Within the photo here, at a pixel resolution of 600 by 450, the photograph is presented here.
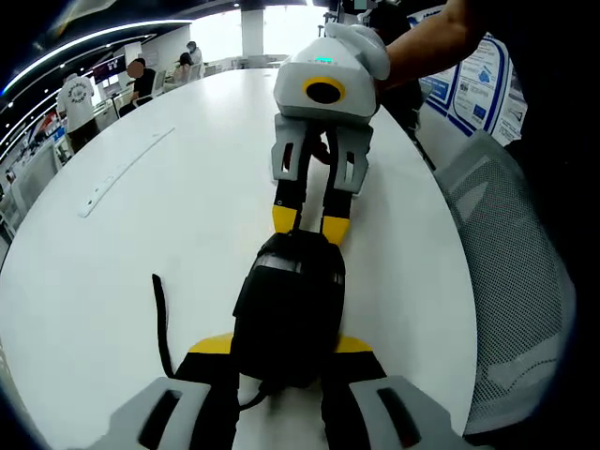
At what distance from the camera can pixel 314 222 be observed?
210 mm

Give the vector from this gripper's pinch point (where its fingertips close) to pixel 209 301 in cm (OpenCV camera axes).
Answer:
(-7.2, -0.5, 3.9)

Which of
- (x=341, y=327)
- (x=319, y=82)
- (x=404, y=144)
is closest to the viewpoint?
(x=319, y=82)

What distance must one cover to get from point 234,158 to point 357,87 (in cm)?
22.0

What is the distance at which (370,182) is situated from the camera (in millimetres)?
262

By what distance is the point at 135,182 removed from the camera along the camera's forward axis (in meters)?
0.249

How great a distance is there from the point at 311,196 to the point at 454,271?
206mm

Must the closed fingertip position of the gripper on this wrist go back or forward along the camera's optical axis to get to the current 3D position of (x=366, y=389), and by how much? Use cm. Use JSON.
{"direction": "back", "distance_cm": 6.4}

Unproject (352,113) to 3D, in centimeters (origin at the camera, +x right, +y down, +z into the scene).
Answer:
(4.6, -9.1, 11.9)

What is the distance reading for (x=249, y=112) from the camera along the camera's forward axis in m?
0.416

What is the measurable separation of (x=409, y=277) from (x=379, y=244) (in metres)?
0.049

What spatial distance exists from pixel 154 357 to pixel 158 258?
0.101 m

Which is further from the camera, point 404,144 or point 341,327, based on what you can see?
point 404,144

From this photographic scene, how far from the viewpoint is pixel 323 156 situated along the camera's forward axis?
7.67 inches

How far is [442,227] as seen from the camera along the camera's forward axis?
22.1 cm

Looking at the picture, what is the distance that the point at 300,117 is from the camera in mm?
154

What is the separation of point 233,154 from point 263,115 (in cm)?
18.9

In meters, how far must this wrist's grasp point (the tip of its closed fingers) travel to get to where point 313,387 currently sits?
0.056

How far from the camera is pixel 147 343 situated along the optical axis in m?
0.124

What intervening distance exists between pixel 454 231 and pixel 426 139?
224.7cm

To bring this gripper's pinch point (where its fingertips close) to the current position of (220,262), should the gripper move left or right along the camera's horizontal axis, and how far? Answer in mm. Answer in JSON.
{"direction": "left", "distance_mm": 68}

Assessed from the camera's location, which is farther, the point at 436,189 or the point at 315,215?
the point at 436,189

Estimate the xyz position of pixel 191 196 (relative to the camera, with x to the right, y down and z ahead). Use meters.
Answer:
(-0.124, -0.054, 0.228)

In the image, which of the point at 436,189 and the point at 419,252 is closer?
the point at 419,252

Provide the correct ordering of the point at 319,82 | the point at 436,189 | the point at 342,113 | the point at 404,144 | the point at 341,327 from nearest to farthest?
the point at 319,82
the point at 342,113
the point at 341,327
the point at 436,189
the point at 404,144

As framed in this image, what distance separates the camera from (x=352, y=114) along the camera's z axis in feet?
0.396

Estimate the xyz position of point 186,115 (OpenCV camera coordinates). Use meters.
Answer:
(-0.291, -0.346, 0.428)
